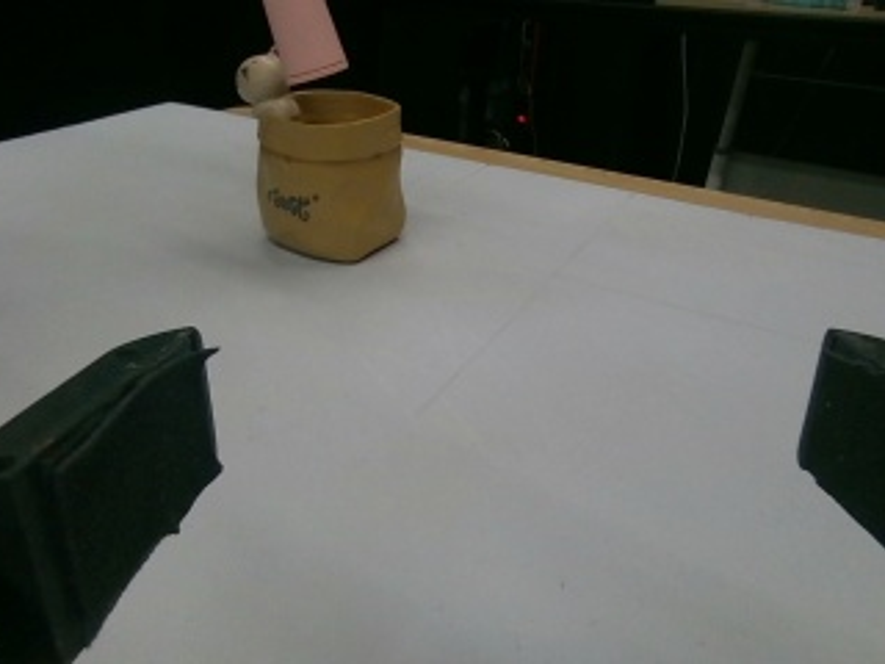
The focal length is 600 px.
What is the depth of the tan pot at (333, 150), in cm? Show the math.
Real span ~ 7.6 cm
Opposite edges: (258, 177), (399, 177)
Span in pixels = 399 - 258 = 141 px
Distance from the camera = focal length * real span / span in pixels = 600 * 7.6 / 141 = 32.3 cm
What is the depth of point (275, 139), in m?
0.306
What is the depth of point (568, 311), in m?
0.294
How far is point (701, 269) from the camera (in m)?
0.332
